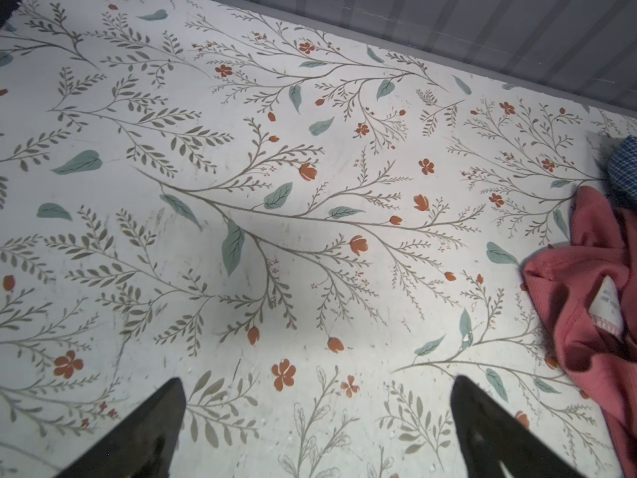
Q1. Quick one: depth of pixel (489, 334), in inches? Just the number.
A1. 8.4

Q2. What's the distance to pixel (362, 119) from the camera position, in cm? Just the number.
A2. 26.6

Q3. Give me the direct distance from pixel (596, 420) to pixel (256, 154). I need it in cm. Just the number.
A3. 33.1

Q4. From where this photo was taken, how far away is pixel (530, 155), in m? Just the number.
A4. 0.291

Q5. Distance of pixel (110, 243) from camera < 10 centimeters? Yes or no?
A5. No

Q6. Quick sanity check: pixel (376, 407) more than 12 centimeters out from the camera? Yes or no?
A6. Yes

